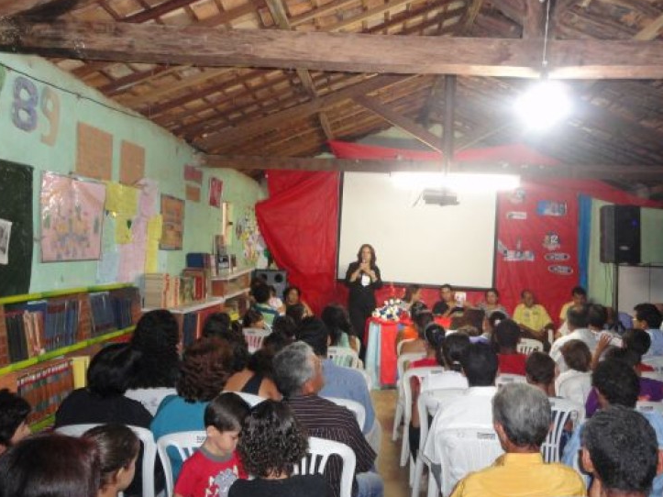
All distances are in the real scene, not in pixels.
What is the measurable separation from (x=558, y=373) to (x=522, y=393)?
2.77 metres

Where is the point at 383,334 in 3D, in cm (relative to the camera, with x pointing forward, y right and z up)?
(693, 60, -98)

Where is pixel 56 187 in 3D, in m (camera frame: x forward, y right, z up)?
(4.15, -1.85, 0.41)

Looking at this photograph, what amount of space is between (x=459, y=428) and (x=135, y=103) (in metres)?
3.94

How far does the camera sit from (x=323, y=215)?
30.1 feet

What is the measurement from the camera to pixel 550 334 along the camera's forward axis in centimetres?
785

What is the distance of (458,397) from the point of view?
2.90 metres

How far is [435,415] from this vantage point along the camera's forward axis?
3.00 metres

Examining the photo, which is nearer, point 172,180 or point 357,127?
point 172,180

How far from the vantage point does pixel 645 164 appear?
840 cm

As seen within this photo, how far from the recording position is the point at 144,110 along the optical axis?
18.4ft

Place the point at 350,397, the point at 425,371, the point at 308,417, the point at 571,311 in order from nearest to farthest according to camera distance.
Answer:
the point at 308,417 → the point at 350,397 → the point at 425,371 → the point at 571,311

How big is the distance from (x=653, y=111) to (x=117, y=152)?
5577 millimetres

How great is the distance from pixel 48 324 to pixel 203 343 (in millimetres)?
1409

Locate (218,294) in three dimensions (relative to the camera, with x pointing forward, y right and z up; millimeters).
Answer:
(7562, -1388, -570)

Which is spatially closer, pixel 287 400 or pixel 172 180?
pixel 287 400

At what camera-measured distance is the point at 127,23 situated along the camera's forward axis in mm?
3644

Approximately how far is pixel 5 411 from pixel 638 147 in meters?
7.89

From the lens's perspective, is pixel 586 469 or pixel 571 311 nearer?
pixel 586 469

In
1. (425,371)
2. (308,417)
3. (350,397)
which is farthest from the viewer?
(425,371)

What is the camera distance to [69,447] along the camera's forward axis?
1.22 metres

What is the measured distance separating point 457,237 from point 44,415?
7120 millimetres

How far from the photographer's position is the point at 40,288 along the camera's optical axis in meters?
4.02
